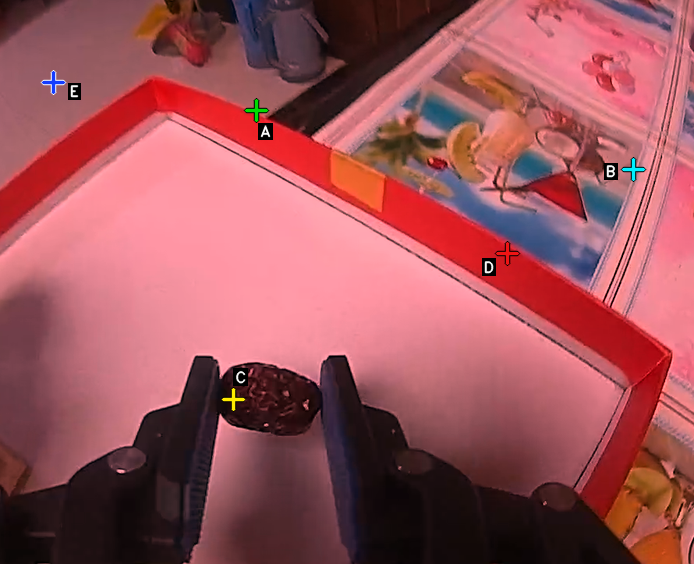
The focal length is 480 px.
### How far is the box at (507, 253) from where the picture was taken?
Depth: 144 mm.

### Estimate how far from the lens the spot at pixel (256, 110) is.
Approximately 1444 mm.

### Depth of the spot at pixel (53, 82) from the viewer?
Maybe 1750 mm.

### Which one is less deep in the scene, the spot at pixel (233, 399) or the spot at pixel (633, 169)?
The spot at pixel (233, 399) sits closer.

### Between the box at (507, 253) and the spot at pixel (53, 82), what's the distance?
It comes to 2292 mm.

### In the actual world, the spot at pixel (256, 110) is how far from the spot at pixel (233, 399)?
They're about 1467 mm apart.

